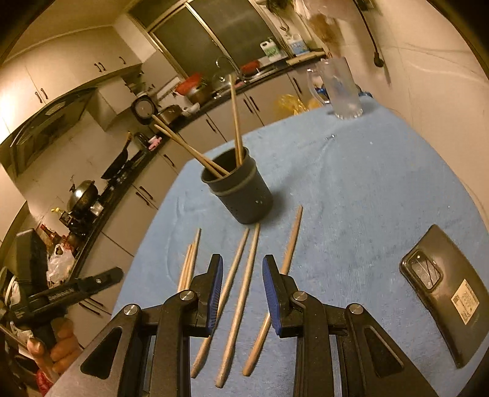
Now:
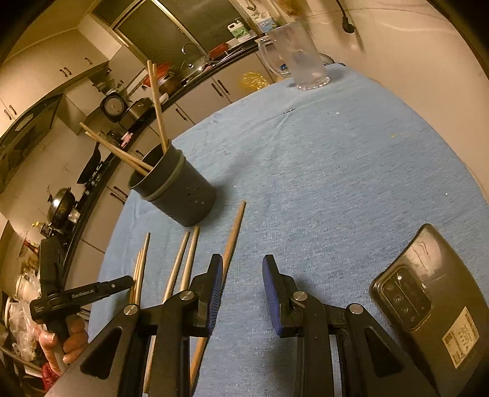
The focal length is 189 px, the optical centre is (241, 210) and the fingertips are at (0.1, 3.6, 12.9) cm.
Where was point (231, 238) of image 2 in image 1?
[293, 234]
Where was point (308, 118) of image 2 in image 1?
[348, 145]
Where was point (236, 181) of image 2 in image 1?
[291, 190]
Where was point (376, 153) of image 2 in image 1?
[400, 177]
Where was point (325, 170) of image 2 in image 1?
[364, 187]
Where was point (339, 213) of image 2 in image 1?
[374, 218]
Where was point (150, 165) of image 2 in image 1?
[220, 166]
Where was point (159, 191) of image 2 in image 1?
[235, 188]
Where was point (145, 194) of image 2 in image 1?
[218, 190]
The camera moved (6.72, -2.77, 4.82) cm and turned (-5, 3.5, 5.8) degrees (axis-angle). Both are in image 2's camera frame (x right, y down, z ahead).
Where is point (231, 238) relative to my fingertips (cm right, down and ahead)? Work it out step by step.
Match in image 1: (293, 234)
Lens distortion: small
Corrected for the turn = (293, 234) rotated by (5, -3.5, -5.8) degrees = (282, 212)
Parallax in x = 282 - 231 = 51 px
Pixels from centre = 282 - 241 = 41 px
Depth = (focal length * move right - pixels from centre * move ahead) / parallax = (189 * 6.72 - 41 * 4.82) / 51 = (1270.08 - 197.62) / 51 = 1072.46 / 51 = 21.0 cm
Right of the camera = (x - centre x) * depth / focal length = (231 - 241) * 21.0 / 189 = -1.1 cm
Down from the camera = (y - centre y) * depth / focal length = (238 - 210) * 21.0 / 189 = 3.1 cm
Offset = (right, down, depth) - fingertips = (-1.1, 3.1, 21.0) - (0.1, 3.6, 12.9) = (-1.2, -0.5, 8.1) cm
Between the fingers? no
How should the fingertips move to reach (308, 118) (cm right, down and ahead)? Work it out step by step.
Match in image 1: (348, 145)
Lens distortion: too large to triangulate
Estimated depth ≈ 25.3 cm
Right of the camera ≈ 10.5 cm
Down from the camera ≈ -14.3 cm
Offset = (right, down, depth) - fingertips = (10.5, -14.3, 25.3) - (0.1, 3.6, 12.9) = (10.4, -17.9, 12.4) cm
Between the fingers? no
